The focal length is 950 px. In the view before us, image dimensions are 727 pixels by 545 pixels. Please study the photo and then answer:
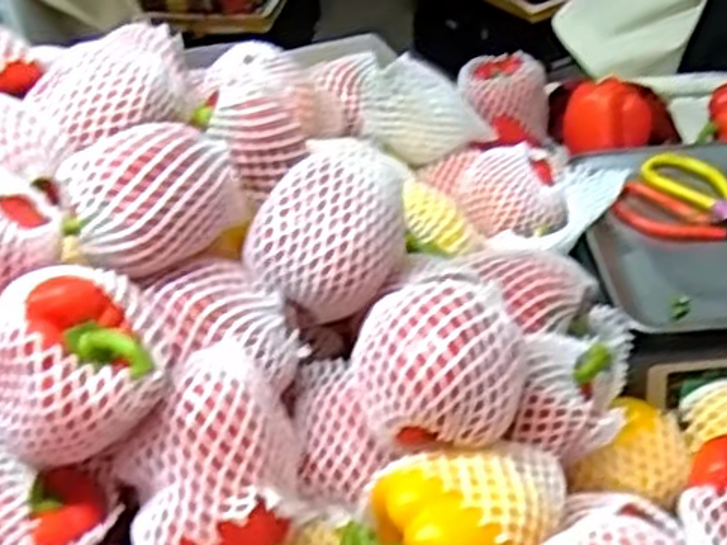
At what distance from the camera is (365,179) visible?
0.61 metres

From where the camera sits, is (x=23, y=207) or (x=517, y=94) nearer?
(x=23, y=207)

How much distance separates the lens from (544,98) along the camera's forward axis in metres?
1.07

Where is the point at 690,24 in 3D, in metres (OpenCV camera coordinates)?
(0.382, -0.289, 1.103)

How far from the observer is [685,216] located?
2.592 feet

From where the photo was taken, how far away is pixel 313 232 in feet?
1.96

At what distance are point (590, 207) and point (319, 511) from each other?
0.34 metres

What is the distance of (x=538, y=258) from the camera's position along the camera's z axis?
0.70 metres

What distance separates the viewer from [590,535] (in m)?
0.51

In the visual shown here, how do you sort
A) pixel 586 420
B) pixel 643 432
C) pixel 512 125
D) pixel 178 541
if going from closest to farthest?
pixel 178 541 → pixel 586 420 → pixel 643 432 → pixel 512 125

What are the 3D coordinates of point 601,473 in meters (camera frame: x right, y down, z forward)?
(0.159, 0.134, 0.631)

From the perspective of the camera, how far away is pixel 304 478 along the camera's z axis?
1.976 ft

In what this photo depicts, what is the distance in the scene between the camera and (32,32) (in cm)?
162.6

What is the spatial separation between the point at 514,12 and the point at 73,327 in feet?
7.53

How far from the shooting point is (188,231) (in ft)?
1.94

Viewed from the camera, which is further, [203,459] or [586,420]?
[586,420]

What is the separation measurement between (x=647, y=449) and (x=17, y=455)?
40.1 cm

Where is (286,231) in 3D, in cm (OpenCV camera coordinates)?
(-4.9, -2.6, 60.3)

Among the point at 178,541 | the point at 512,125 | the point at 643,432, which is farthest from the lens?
the point at 512,125

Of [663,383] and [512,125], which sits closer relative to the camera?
[663,383]

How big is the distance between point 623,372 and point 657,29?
616 mm

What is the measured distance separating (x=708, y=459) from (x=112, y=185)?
40.2 cm

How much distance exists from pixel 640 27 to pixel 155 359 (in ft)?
2.85
